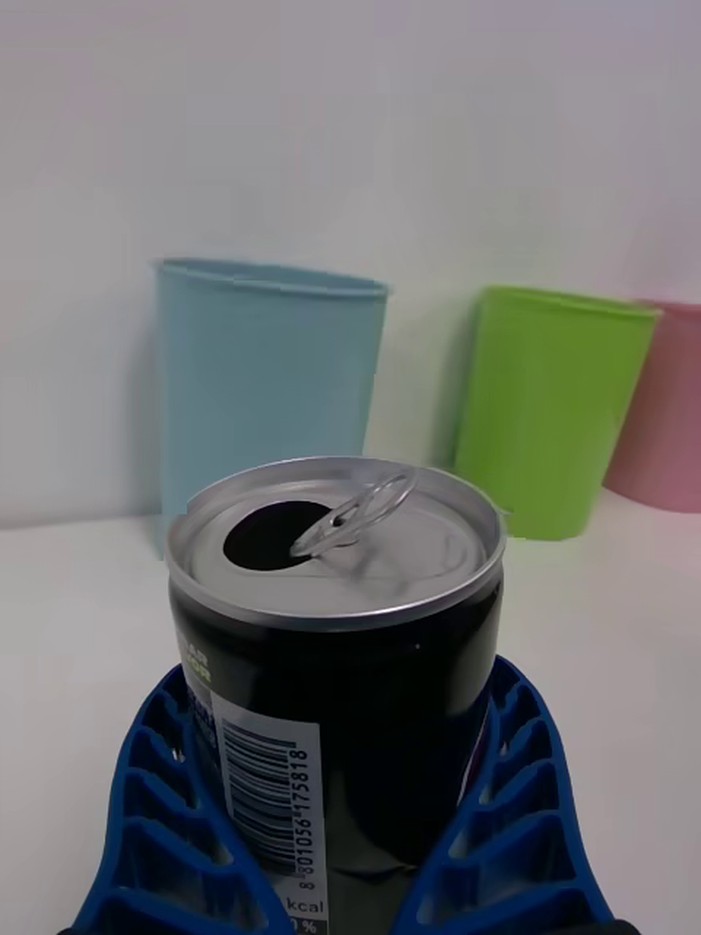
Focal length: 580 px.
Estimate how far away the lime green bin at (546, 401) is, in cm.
54.3
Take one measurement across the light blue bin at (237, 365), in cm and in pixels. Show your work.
True size ~ 14.0 cm
Opposite edges: (162, 392), (371, 392)
Size in pixels = 371 - 162 = 209 px
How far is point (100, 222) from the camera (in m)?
0.416
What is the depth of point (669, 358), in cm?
61.5
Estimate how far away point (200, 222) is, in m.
0.446
